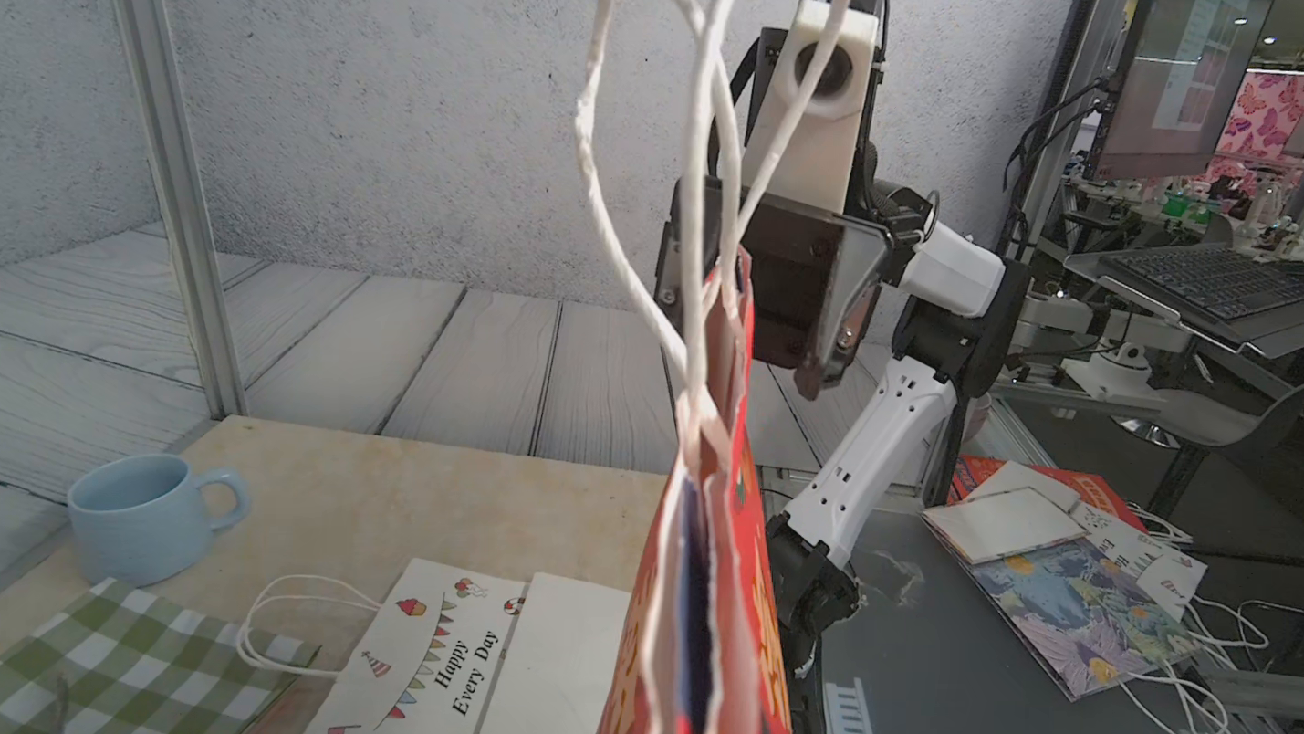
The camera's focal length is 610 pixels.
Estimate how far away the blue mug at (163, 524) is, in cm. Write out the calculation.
Physical size ≈ 11.3 cm
Edge pixels: (147, 455), (175, 574)
Size in pixels = sqrt((175 - 147)^2 + (574 - 455)^2) = 122 px
Distance = focal length * physical size / size in pixels = 610 * 11.3 / 122 = 56.5 cm
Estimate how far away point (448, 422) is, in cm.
84.9
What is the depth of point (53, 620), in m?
0.52
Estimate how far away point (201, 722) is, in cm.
48.1
